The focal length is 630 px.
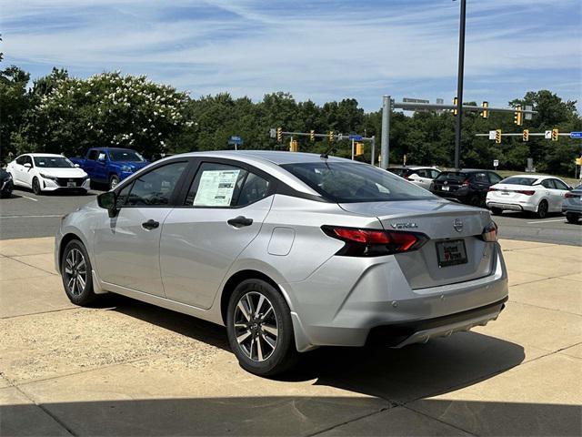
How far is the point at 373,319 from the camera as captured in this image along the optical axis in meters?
3.81

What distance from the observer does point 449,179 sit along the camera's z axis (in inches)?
964

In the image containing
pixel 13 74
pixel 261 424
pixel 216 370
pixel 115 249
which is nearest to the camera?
pixel 261 424

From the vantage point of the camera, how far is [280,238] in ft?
13.8

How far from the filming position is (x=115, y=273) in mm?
5578

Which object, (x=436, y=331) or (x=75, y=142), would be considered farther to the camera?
(x=75, y=142)

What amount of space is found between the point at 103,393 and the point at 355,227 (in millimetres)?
1921

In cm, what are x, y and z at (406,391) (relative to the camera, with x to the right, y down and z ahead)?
(77, 116, 420)

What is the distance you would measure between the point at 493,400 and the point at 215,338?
7.68ft

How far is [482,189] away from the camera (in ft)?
79.4

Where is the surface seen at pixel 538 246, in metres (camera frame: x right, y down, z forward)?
(4.75, 0.53, 12.03)

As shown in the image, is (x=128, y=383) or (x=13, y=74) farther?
(x=13, y=74)

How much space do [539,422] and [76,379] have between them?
2.98 meters

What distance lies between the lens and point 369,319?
381 cm

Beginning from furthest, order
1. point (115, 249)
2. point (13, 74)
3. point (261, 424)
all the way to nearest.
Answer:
point (13, 74) → point (115, 249) → point (261, 424)

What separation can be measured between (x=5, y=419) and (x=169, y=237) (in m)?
1.84

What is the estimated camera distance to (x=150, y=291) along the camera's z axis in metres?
5.23

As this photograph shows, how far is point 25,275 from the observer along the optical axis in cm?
778

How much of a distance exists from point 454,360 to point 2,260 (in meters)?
6.60

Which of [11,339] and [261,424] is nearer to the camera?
[261,424]

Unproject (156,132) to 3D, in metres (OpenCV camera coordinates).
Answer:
(-9.17, -5.88, 42.97)

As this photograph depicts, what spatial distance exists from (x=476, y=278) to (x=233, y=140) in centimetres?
3719

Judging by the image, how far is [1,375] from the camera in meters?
4.30
